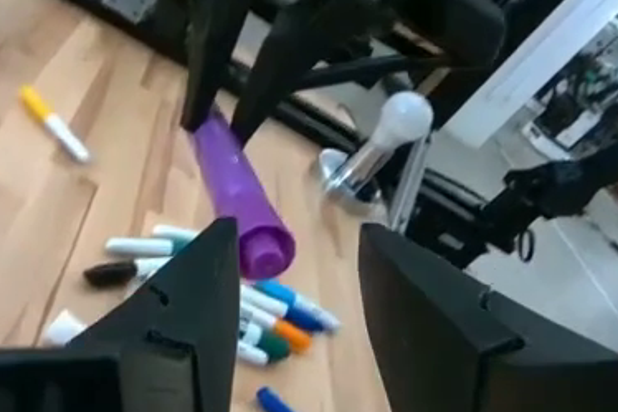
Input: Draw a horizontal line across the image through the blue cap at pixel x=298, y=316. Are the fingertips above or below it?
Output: Above
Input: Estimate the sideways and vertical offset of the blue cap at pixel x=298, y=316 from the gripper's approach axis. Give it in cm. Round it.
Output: right by 2, down by 23
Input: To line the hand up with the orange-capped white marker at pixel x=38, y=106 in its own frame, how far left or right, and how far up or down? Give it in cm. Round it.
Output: left by 20, down by 6
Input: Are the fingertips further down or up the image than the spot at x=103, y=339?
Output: Up
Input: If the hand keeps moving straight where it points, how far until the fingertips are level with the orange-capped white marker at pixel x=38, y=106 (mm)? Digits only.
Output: 337
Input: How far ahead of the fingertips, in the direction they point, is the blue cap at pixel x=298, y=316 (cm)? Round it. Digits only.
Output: 28
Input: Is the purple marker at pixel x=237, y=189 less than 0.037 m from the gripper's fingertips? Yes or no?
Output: No
